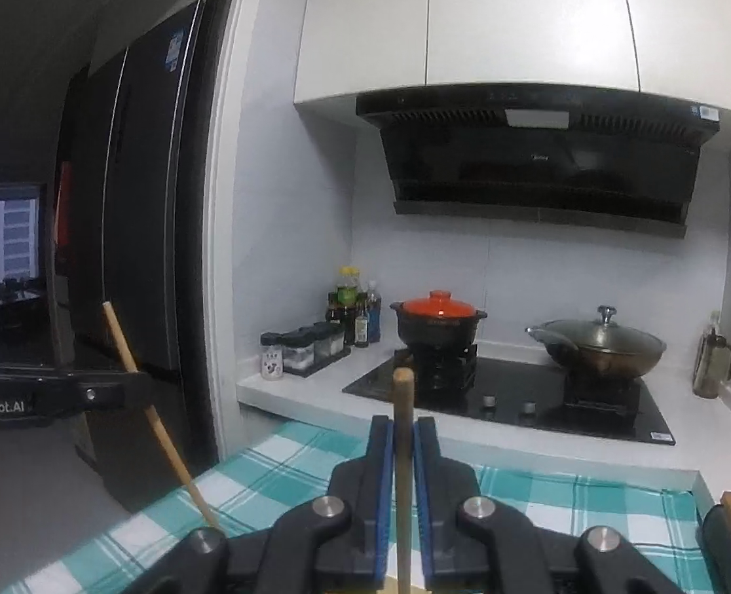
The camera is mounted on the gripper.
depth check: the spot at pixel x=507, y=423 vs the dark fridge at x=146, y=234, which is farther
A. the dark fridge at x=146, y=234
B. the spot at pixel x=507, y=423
A
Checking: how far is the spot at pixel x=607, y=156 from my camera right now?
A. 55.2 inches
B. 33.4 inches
B
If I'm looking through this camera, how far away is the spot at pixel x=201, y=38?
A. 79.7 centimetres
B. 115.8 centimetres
A
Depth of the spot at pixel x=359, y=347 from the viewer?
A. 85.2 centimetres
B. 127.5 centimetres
B
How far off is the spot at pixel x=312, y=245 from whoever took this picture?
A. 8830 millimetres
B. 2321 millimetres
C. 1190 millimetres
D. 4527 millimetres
C
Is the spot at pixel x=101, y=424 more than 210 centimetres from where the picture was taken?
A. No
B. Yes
A
